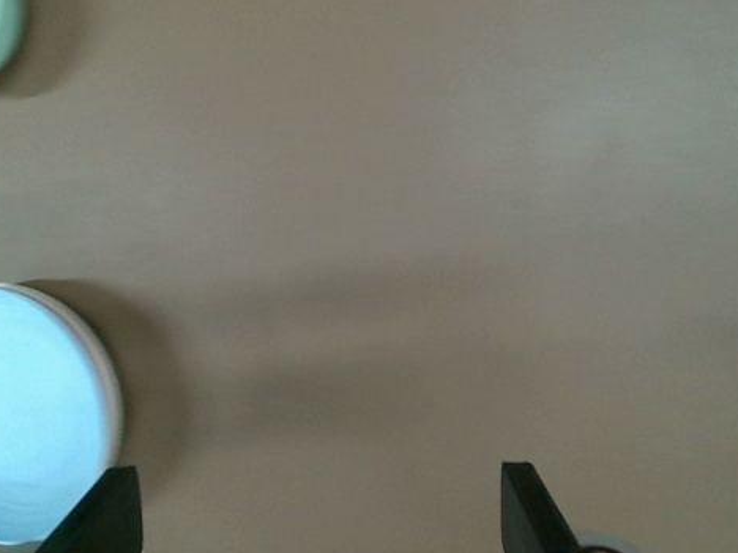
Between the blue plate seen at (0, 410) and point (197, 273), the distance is 0.191 metres.
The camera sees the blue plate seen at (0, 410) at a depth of 0.473 metres.
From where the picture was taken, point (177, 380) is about 0.472 metres away.
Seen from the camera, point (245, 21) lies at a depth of 0.432 metres.
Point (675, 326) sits 0.408 metres from the camera.
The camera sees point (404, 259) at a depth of 0.434 metres.
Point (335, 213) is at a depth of 0.438 metres.
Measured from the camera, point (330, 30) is 0.423 metres away.
